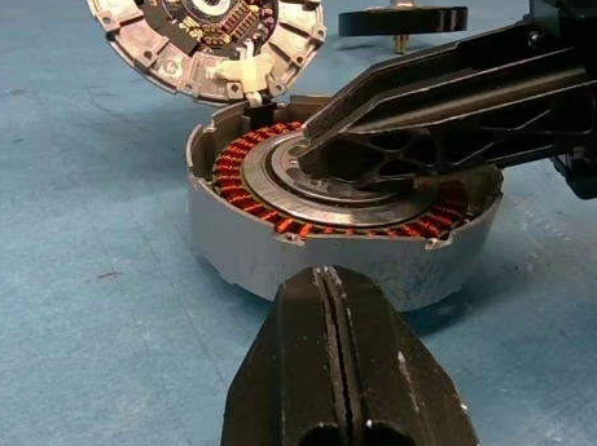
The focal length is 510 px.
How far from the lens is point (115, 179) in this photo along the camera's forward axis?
193 mm

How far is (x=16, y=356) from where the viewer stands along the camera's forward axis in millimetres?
130

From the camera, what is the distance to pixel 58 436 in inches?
4.58

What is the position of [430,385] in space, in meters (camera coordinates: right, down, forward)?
(0.017, 0.021, 0.067)

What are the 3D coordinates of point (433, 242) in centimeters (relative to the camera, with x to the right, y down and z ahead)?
(3.3, 0.5, 12.7)

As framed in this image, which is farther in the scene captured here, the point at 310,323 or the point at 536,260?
the point at 536,260

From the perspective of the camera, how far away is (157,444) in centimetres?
11.8

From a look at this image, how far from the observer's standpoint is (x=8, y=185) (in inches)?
7.19

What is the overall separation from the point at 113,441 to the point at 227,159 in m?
0.087

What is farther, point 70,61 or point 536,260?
point 70,61

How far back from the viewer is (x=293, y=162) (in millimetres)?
157

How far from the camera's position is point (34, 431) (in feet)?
0.381

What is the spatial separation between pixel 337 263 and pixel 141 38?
0.110 metres

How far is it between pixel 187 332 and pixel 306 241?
0.049 meters

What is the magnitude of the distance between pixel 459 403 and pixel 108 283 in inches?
4.59

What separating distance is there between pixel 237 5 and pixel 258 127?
0.051 metres

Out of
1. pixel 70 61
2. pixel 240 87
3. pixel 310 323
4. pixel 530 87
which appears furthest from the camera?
pixel 70 61

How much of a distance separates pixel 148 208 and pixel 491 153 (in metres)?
0.116

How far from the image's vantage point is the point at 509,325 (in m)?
0.157

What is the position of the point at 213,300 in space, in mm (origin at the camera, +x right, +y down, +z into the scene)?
(-26, 23, 153)

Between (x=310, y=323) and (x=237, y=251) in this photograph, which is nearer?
(x=310, y=323)

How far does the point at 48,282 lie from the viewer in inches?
5.90

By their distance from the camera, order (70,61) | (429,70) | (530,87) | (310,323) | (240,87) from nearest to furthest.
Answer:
1. (310,323)
2. (530,87)
3. (429,70)
4. (240,87)
5. (70,61)
